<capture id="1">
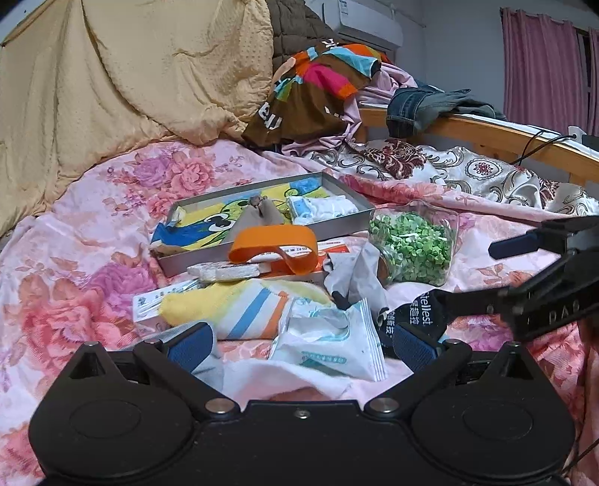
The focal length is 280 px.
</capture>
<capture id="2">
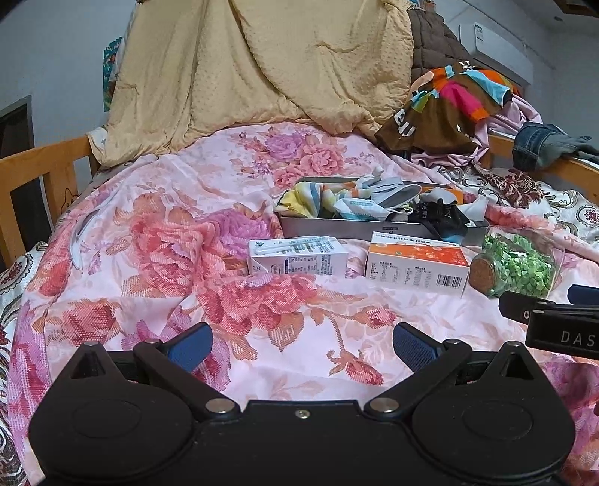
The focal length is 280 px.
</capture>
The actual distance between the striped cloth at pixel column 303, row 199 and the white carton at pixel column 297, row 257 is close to 15 centimetres.
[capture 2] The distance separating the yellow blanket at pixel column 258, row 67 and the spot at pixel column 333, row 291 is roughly 97 centimetres.
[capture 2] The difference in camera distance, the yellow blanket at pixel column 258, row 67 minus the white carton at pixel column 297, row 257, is 56 centimetres.
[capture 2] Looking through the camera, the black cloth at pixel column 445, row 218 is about 38 centimetres away.
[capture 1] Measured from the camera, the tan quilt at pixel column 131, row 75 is 71 centimetres away.
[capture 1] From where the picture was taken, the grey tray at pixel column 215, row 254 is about 38 centimetres away.
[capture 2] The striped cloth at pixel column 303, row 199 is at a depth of 43 centimetres.
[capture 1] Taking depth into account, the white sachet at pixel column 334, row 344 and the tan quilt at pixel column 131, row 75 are 110 centimetres apart.
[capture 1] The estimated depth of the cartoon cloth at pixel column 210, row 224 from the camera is 52 centimetres.
